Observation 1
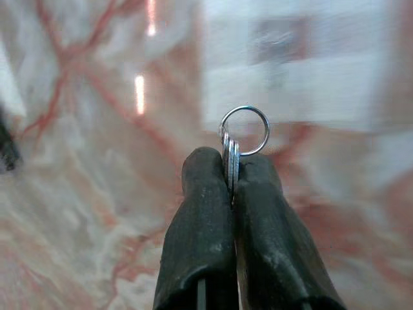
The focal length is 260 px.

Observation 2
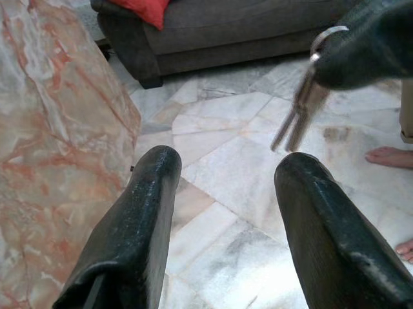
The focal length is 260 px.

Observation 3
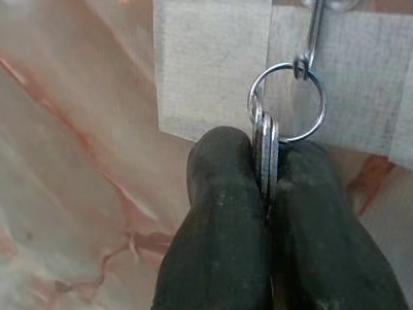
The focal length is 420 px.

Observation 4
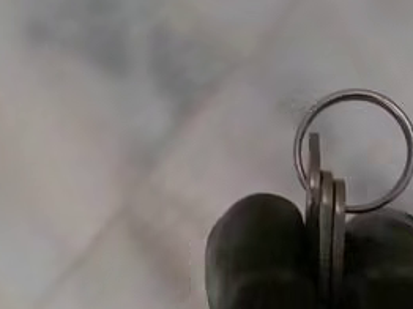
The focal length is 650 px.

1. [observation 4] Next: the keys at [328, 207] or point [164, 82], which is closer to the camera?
The keys at [328, 207]
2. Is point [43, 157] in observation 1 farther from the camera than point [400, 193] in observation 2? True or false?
False
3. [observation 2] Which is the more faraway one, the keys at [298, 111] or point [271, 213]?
Point [271, 213]
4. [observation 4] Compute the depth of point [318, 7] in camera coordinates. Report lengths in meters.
0.607 m
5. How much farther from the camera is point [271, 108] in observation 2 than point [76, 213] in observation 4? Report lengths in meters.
0.502 m
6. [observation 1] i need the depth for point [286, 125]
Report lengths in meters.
0.138 m
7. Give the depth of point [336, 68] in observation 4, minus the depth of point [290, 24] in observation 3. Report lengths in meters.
0.518 m
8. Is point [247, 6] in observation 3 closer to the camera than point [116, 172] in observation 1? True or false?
True
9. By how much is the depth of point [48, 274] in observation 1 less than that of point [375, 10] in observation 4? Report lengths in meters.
0.251 m
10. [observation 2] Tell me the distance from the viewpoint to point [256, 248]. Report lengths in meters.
0.821 m
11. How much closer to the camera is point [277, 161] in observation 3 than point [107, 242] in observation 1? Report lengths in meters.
0.151 m
